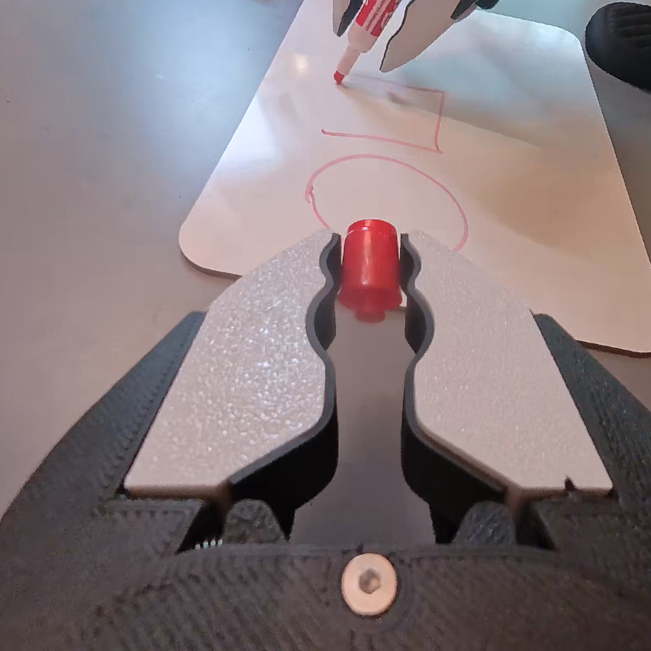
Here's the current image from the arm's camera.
- the point at (x=443, y=391) observed depth: 7.8 cm
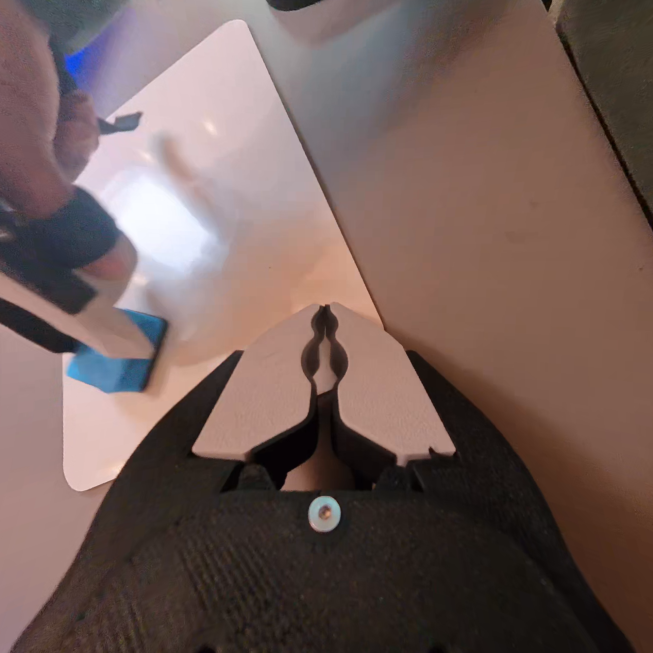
- the point at (x=69, y=184) observed depth: 11.5 cm
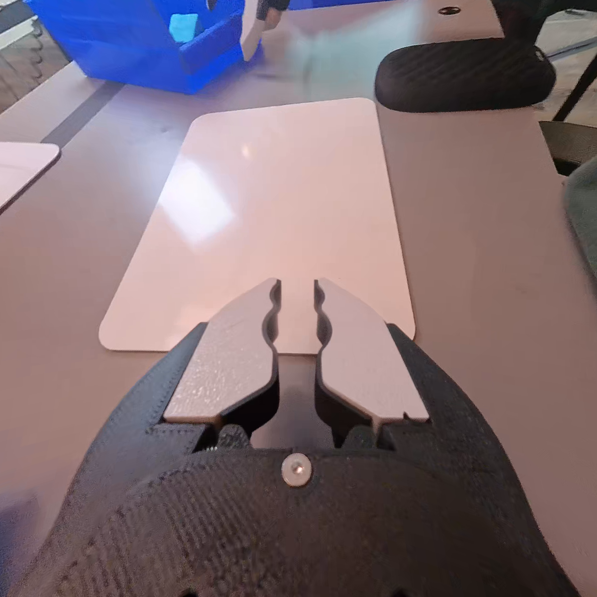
- the point at (x=404, y=71) observed depth: 29.1 cm
